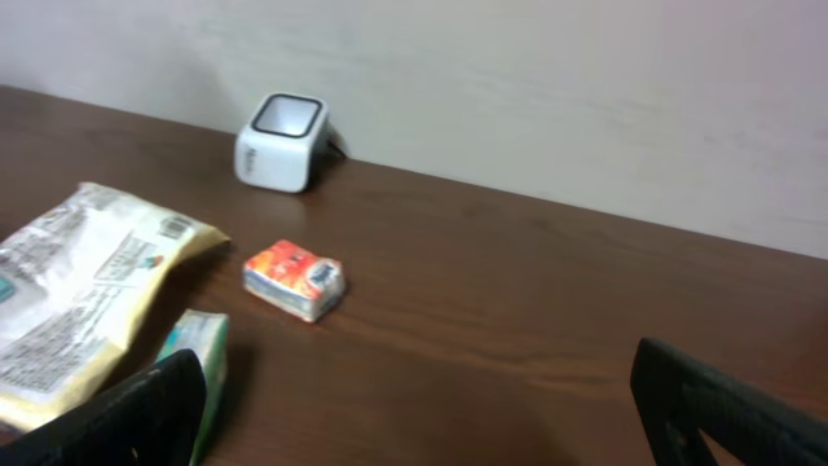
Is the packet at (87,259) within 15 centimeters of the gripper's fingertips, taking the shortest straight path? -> No.
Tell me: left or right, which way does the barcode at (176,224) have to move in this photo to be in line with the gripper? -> Right.
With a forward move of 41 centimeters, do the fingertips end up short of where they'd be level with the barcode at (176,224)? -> No.
